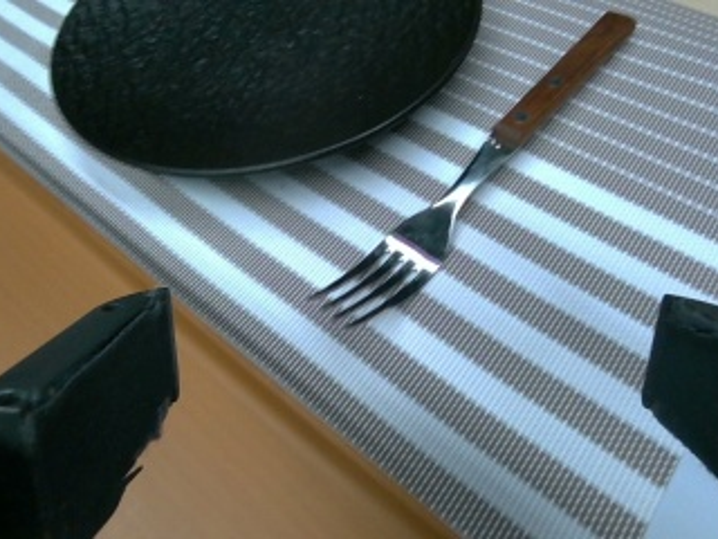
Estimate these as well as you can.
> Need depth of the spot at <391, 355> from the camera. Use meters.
It's roughly 0.17 meters from the lens.
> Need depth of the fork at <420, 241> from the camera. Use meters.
It's roughly 0.19 meters from the lens.
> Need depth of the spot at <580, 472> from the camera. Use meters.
It's roughly 0.15 meters from the lens.
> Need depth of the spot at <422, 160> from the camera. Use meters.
It's roughly 0.21 meters from the lens.
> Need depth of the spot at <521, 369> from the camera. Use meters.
It's roughly 0.16 meters from the lens.
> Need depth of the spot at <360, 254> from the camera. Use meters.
It's roughly 0.19 meters from the lens.
